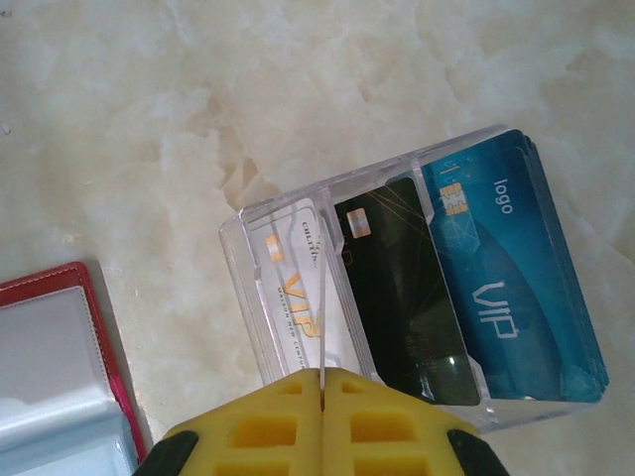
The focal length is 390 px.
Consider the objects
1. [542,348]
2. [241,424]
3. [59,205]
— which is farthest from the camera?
[59,205]

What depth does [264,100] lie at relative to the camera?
0.194m

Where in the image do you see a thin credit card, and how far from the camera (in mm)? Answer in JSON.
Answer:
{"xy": [319, 317], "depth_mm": 153}

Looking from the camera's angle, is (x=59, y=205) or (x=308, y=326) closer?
(x=308, y=326)

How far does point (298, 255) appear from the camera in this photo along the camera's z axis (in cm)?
15.4

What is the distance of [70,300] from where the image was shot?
7.11 inches

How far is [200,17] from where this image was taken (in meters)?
0.194

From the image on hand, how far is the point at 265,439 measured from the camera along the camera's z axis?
7.2 centimetres

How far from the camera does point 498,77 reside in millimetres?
199

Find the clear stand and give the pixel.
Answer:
(249,249)

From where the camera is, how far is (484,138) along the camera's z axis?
5.22 inches

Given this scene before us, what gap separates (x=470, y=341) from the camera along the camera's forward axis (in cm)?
14.6

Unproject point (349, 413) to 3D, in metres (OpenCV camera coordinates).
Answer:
(0.006, 0.031, 0.070)

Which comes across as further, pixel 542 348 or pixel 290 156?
pixel 290 156

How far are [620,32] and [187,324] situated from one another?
0.267m

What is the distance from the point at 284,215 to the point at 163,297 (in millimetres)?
80

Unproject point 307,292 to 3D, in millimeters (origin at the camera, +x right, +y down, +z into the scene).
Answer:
(-4, 20, 155)

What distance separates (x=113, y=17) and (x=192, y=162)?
8.4 cm

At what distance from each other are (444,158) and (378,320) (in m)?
0.066
